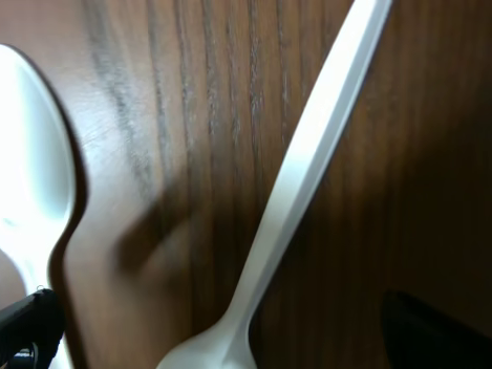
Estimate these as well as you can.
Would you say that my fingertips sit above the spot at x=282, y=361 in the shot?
yes
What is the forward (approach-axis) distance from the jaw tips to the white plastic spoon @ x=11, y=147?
2.5 centimeters
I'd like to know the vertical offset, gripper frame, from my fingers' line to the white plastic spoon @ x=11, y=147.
3.9 centimeters up
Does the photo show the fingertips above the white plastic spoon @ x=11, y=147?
no
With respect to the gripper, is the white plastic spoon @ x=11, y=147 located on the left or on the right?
left
